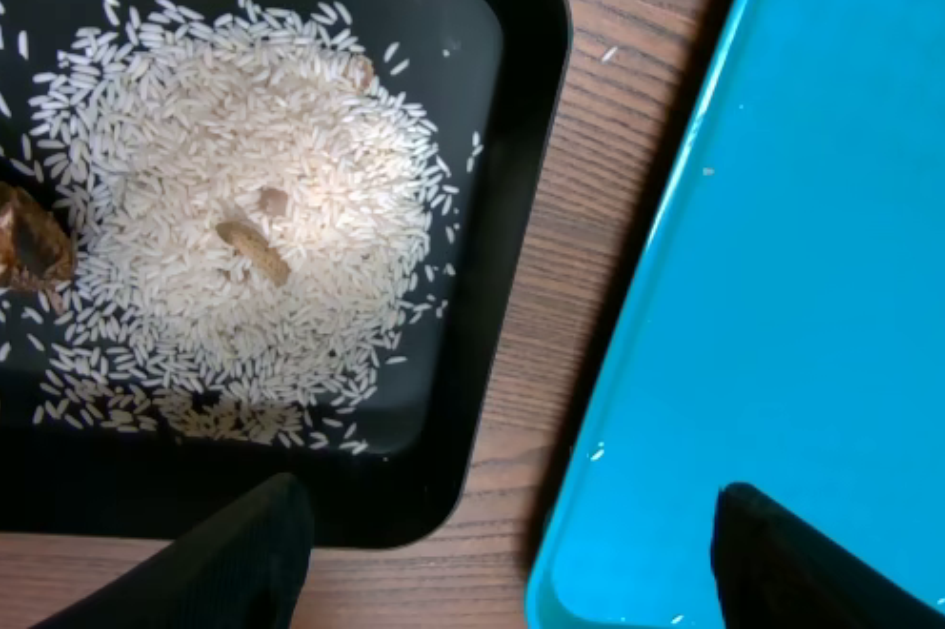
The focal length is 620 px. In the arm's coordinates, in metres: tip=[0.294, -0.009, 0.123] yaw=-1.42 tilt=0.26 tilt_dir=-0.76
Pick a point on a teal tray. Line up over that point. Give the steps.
Teal tray: at (856, 229)
Going straight down, the gripper lands at: (435, 275)
Gap right in the image ≈ 0.170 m
Gap up in the image ≈ 0.012 m
Image right, in the arm's axes = (cos(yaw), sin(yaw)) = (cos(-1.42), sin(-1.42)) = (0.150, -0.989)
Image up, in the arm's axes = (-sin(yaw), cos(yaw)) = (0.989, 0.150)
Move = gap right · image right + gap up · image up = 0.170 · (0.150, -0.989) + 0.012 · (0.989, 0.150) = (0.037, -0.166) m
Target = tip + move = (0.294, -0.009) + (0.037, -0.166) = (0.331, -0.175) m
Length of the move = √(0.037² + (-0.166)²) = 0.170 m
Lined up to begin with (within 0.02 m)? 0.170 ≥ 0.02, so no
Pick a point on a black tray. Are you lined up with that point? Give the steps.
Black tray: at (490, 323)
Going straight down, the gripper lands at: (435, 275)
Gap right in the image ≈ 0.015 m
Gap up in the image ≈ -0.009 m
Image right, in the arm's axes = (cos(yaw), sin(yaw)) = (cos(-1.42), sin(-1.42)) = (0.150, -0.989)
Image up, in the arm's axes = (-sin(yaw), cos(yaw)) = (0.989, 0.150)
Move = gap right · image right + gap up · image up = 0.015 · (0.150, -0.989) + (-0.009) · (0.989, 0.150) = (-0.007, -0.016) m
Target = tip + move = (0.294, -0.009) + (-0.007, -0.016) = (0.287, -0.025) m
Length of the move = √((-0.007)² + (-0.016)²) = 0.017 m
Lined up (within 0.02 m)? 0.017 < 0.02, so yes
